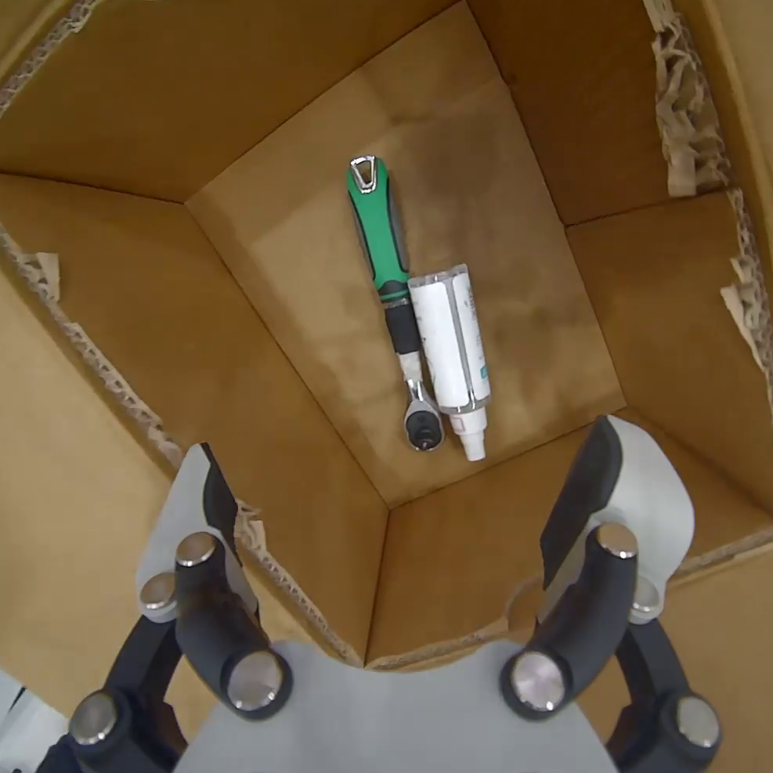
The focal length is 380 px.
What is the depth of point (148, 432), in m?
0.154
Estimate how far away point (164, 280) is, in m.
0.204
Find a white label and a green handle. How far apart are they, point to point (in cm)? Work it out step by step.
White label: at (462, 286), depth ≈ 24.4 cm
Green handle: at (368, 182), depth ≈ 23.6 cm
Offset in the image plane ≈ 8.8 cm
Depth offset = 24.4 − 23.6 = 0.8 cm
Total distance = √(offset in the image plane² + depth offset²) = √(8.8² + 0.8²) = 8.8 cm
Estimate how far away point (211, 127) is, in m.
0.196
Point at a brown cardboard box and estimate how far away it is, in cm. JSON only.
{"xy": [177, 146], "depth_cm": 19.3}
